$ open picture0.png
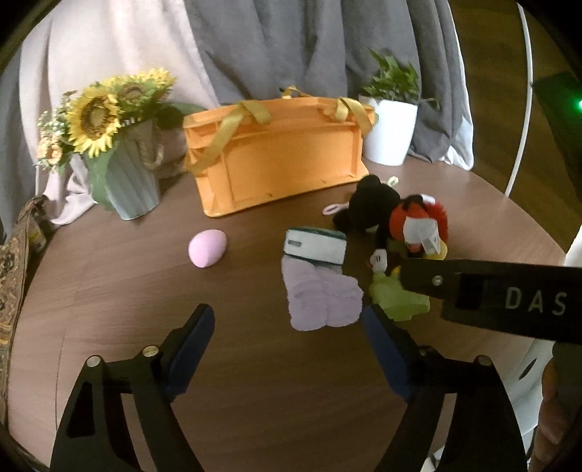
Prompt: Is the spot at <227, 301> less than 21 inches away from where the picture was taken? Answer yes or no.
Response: yes

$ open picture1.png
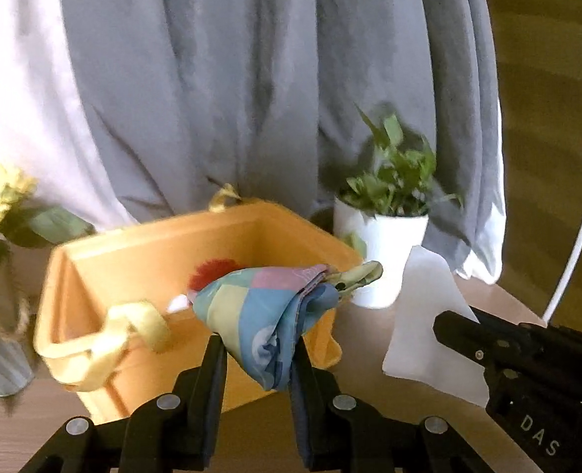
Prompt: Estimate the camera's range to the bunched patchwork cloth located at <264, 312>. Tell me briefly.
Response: Around 4.1 inches.

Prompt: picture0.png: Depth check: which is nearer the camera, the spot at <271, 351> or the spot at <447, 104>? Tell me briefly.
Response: The spot at <271, 351>, it seems.

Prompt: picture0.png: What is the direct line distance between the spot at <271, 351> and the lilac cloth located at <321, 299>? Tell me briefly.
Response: Best guess: 2.6 inches.

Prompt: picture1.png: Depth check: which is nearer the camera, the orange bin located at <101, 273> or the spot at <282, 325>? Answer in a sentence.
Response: The spot at <282, 325> is nearer the lens.

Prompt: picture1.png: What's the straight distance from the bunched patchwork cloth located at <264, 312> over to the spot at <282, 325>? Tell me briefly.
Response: Just about 0.3 inches.

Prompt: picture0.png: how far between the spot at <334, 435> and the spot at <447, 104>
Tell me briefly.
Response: Estimated: 26.1 inches.

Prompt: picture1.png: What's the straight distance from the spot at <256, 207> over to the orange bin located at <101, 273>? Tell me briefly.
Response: Roughly 8.6 inches in a straight line.

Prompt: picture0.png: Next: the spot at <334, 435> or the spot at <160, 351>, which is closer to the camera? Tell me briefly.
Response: the spot at <160, 351>

